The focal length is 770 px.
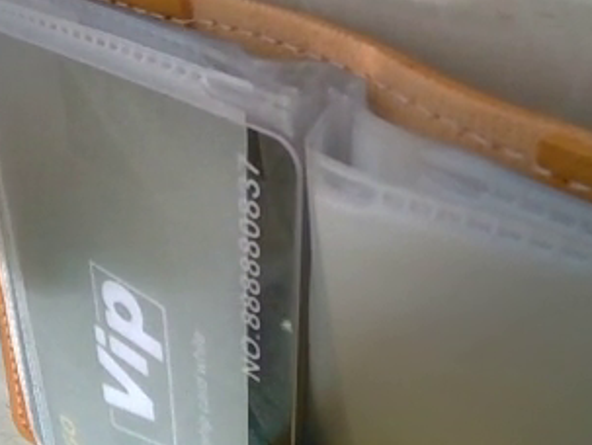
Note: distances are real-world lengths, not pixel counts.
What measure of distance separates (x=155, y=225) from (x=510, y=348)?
0.141 ft

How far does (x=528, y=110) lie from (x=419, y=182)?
10 mm

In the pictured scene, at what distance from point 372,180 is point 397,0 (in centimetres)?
1.6

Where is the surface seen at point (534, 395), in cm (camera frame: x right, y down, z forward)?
(1.9, 1.4, 6.3)

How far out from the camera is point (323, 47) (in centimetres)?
7.0

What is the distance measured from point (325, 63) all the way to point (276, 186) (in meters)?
0.01

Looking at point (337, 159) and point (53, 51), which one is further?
point (53, 51)

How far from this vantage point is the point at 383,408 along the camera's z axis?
0.07m

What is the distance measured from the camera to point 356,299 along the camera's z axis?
0.07m

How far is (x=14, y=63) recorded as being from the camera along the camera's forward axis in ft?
0.32

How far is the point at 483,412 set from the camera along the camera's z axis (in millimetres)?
67

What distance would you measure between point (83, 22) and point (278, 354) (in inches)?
1.70

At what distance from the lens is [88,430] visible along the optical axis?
0.12 m

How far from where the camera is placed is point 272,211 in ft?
0.24

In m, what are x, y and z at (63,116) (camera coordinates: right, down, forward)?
(-0.029, -0.013, 0.094)

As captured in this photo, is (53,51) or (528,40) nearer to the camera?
(528,40)

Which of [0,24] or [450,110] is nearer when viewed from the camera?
[450,110]

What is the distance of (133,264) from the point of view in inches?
3.70

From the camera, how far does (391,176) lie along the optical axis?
0.07 meters

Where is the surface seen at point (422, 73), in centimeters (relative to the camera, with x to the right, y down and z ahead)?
(1.1, -1.3, 6.5)
